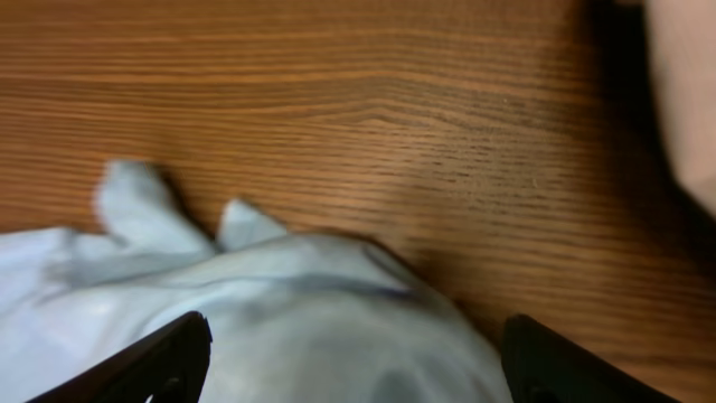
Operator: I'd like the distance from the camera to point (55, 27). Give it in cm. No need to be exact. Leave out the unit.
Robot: 20
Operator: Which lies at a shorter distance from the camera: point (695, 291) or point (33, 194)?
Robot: point (695, 291)
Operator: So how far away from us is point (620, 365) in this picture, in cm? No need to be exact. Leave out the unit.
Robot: 14
